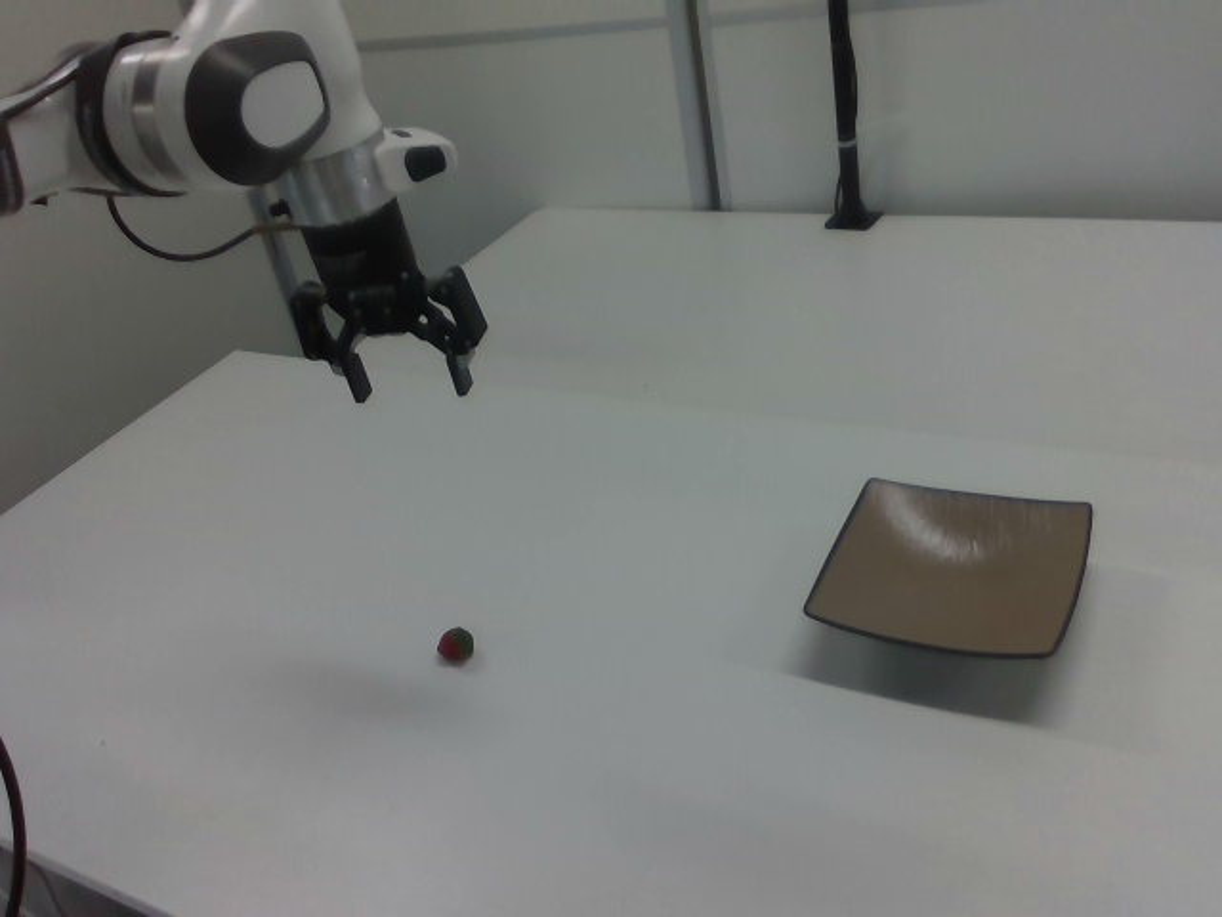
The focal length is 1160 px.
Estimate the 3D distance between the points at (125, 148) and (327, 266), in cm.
16.9
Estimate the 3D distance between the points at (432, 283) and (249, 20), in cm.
23.1
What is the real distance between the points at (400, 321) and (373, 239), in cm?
7.4
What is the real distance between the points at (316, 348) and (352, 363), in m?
0.032
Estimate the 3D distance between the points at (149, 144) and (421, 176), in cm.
20.0
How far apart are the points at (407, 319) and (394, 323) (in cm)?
1.7
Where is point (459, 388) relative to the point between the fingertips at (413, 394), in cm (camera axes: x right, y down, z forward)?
4.1, -0.3, -2.6
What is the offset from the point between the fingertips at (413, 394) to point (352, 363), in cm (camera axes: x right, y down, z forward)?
-4.9, -2.5, -0.9
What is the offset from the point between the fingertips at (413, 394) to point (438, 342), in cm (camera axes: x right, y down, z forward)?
2.8, -3.8, -5.0
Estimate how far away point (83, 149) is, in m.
0.748
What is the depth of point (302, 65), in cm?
74.3
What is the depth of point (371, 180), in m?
0.828
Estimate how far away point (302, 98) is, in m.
0.743
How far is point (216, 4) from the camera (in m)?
0.732
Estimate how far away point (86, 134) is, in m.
0.742
